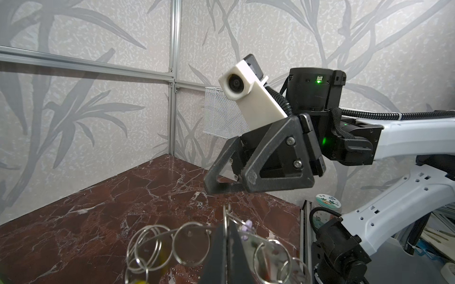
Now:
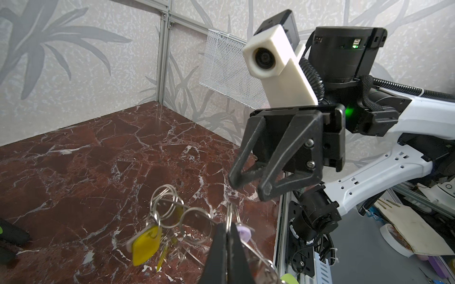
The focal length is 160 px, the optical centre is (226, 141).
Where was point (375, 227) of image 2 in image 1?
[435, 269]
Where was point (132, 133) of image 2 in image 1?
[144, 186]
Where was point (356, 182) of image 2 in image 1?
[376, 211]
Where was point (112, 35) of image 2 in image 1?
[129, 106]
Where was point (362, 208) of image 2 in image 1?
[407, 244]
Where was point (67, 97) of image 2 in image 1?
[90, 161]
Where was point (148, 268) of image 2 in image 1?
out of view
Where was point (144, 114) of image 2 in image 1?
[156, 167]
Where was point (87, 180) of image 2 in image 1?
[97, 238]
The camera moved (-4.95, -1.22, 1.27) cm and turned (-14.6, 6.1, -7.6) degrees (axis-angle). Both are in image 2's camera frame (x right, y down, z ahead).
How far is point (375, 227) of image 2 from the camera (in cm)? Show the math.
Match in image 1: (435, 269)
Lens distortion: small, but non-square pixels can throw off triangulation
Depth ≈ 59.1 cm
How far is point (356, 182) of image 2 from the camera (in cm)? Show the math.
Match in image 1: (376, 211)
Lens distortion: small
Corrected for the turn = (376, 211) rotated by (14.6, -6.1, 7.6) degrees = (331, 178)
Shift in x = 331 - 356 = -25 px
Pixels from centre = 331 - 226 = 105 px
Depth = (focal length * move right - pixels from centre * move ahead) / shift = (160 * (-4.95) - 105 * 1.27) / (-25) = (-792 - 133.35) / (-25) = -925.35 / (-25) = 37.0 cm
